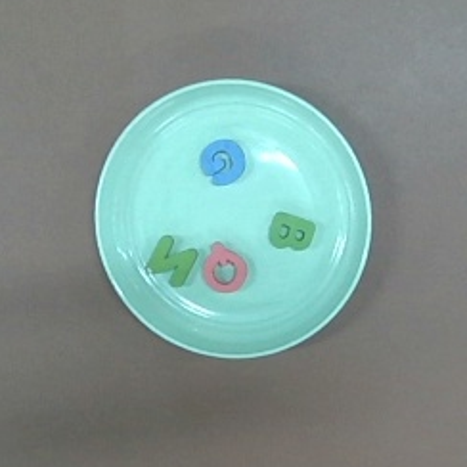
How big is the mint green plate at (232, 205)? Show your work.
True size ≈ 19.6 cm
Edges: (94, 219), (370, 219)
Apparent size = 370 - 94 = 276 px
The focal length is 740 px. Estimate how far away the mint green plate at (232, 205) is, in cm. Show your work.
Distance from the camera = focal length · true size / apparent size = 740 · 19.6 / 276 = 52.6 cm
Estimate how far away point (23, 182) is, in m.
0.551
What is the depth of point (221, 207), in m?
0.548
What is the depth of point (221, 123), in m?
0.532
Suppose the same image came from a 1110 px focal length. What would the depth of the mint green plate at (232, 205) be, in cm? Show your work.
Distance from the camera = focal length · true size / apparent size = 1110 · 19.6 / 276 = 78.8 cm
